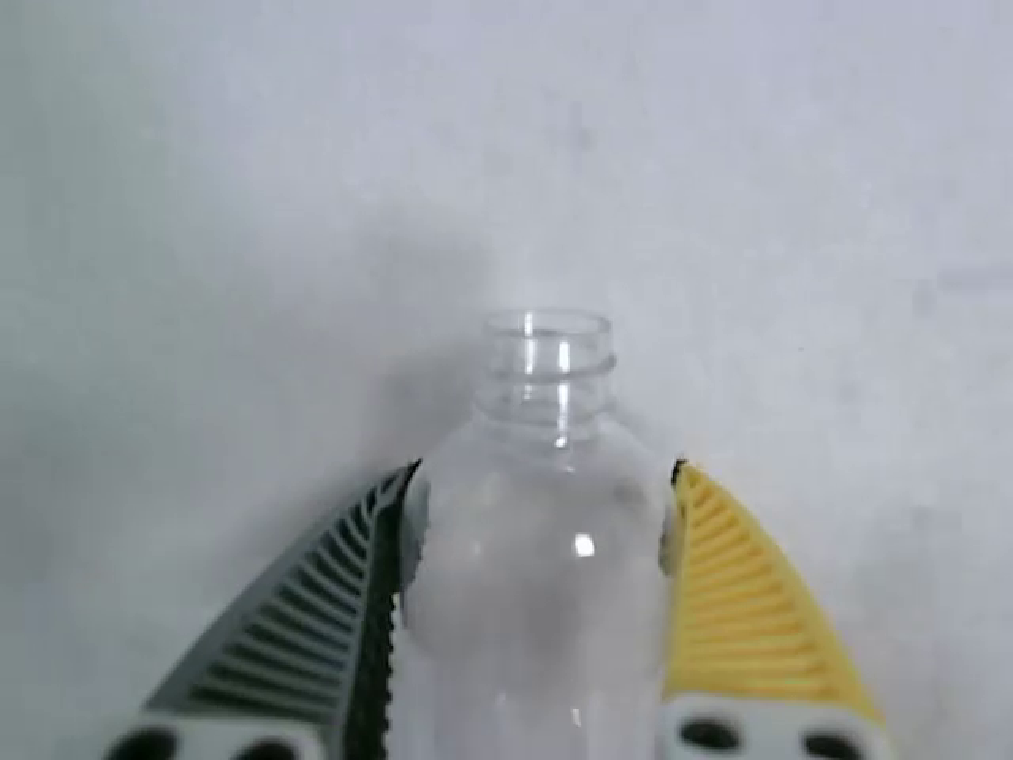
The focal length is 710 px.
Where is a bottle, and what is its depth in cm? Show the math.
Pixel: (540, 507)
Endpoints: (402, 535), (663, 535)
Size in pixels = 663 - 402 = 261 px
True size: about 3.9 cm
Depth = focal length * true size / size in pixels = 710 * 3.9 / 261 = 10.6 cm
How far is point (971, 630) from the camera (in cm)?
13.1
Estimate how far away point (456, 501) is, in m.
0.106
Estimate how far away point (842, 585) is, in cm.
13.1
